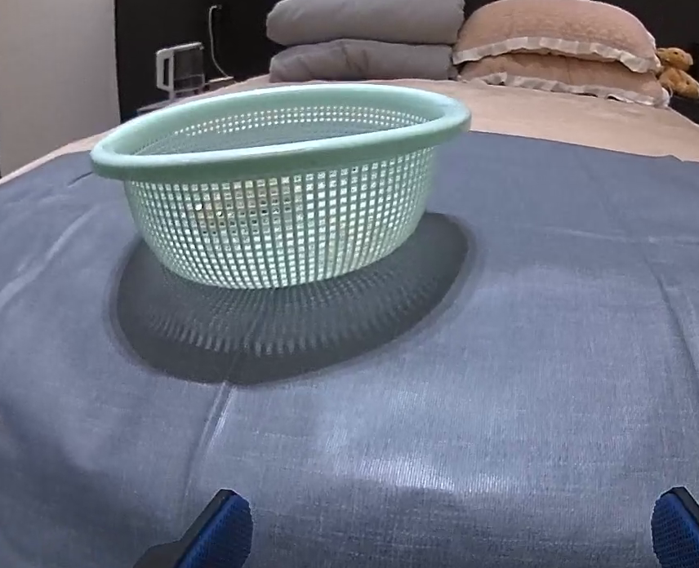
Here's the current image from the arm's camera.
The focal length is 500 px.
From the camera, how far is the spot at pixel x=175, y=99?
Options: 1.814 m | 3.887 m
1.814 m
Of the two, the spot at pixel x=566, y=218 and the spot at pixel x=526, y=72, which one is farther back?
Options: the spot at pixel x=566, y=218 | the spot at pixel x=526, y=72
the spot at pixel x=526, y=72
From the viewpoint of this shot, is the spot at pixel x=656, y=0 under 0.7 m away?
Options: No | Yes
No
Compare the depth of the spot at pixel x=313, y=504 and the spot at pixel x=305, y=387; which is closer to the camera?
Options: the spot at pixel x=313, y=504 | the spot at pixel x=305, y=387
the spot at pixel x=313, y=504
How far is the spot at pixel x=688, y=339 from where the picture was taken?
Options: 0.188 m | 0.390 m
0.188 m
